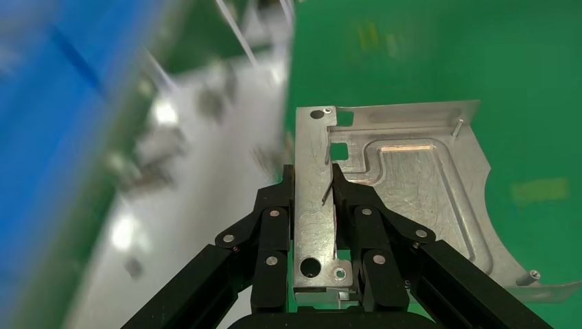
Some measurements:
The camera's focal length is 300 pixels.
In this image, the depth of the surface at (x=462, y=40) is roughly seventeen inches.
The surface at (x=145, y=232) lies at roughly twenty inches from the camera.
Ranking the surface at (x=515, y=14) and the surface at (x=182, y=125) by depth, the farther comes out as the surface at (x=182, y=125).
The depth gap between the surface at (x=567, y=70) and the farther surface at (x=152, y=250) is six inches.
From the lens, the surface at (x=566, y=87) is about thirteen inches away.
